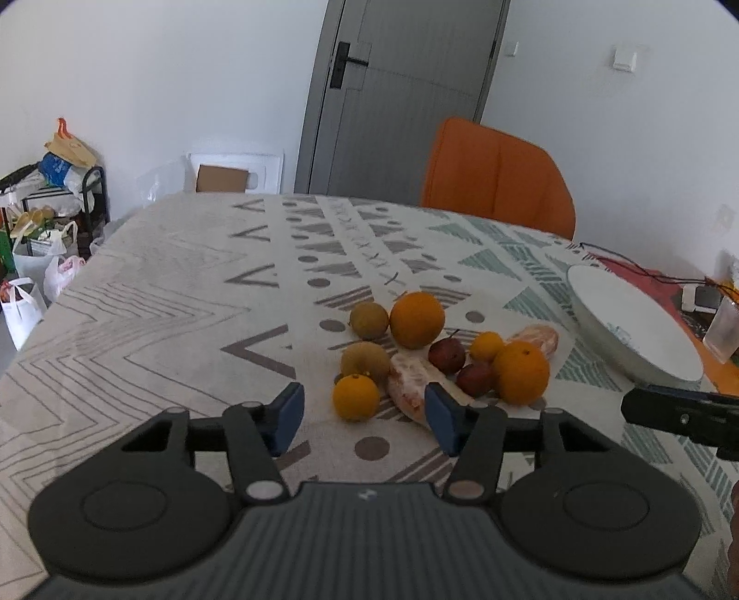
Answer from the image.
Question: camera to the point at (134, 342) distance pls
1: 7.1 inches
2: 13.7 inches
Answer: 1: 7.1 inches

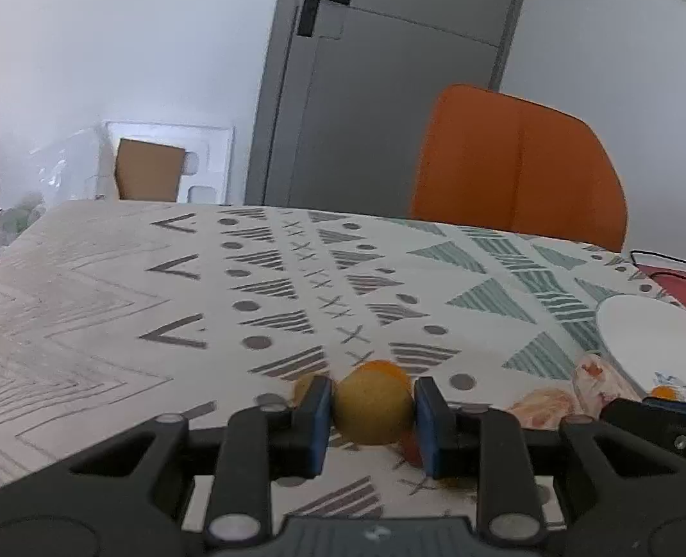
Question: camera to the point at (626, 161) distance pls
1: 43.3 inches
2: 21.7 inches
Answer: 1: 43.3 inches

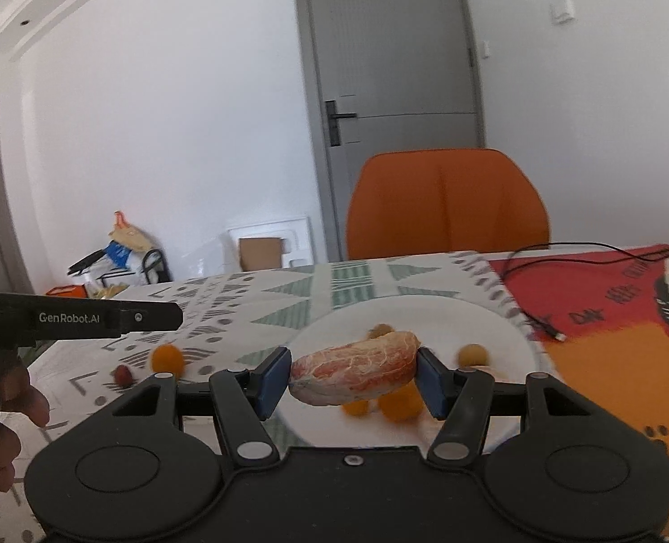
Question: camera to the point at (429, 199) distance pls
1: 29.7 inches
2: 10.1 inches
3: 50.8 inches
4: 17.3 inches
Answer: 1: 29.7 inches

